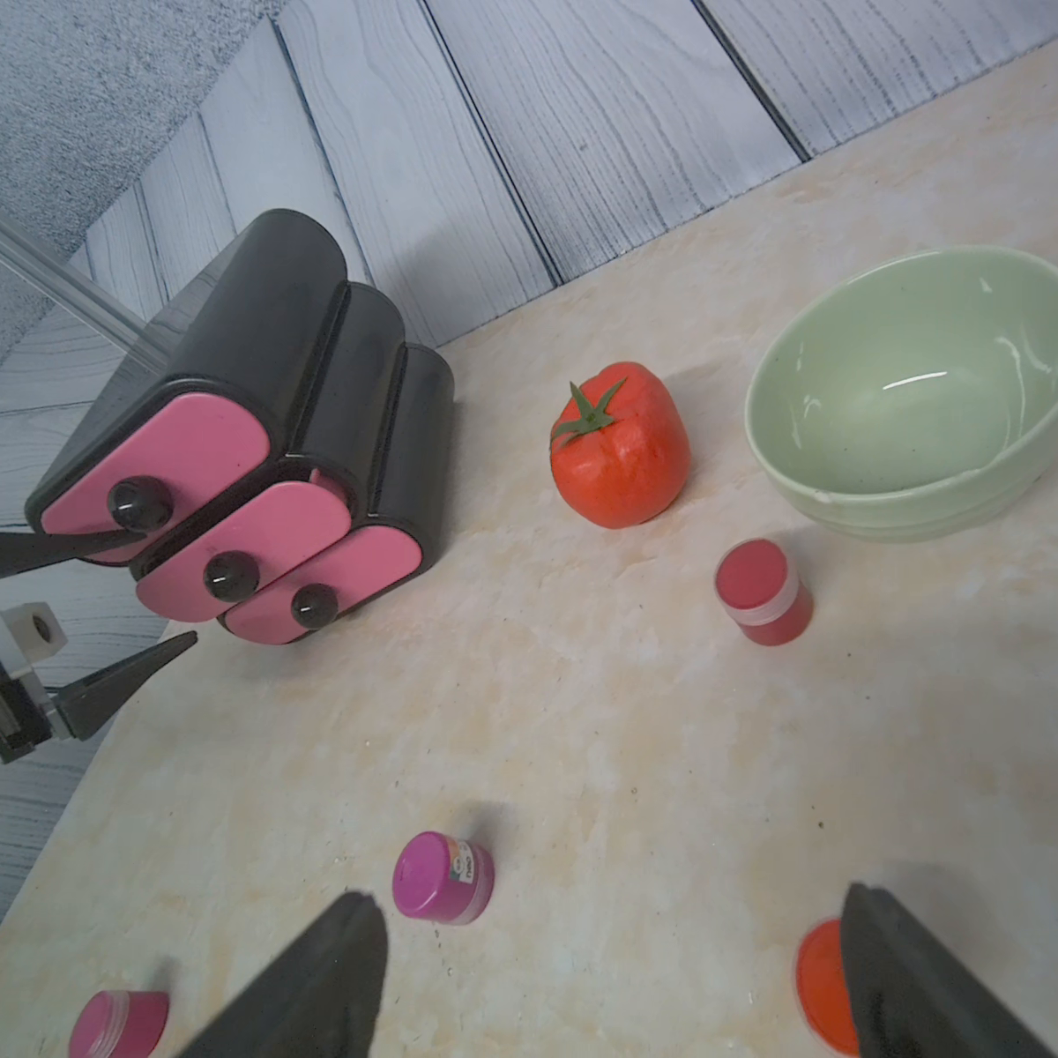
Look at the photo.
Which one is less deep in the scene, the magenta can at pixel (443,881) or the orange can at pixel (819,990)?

orange can

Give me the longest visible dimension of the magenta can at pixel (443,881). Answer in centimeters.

4.3

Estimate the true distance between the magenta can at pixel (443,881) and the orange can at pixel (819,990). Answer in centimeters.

15.6

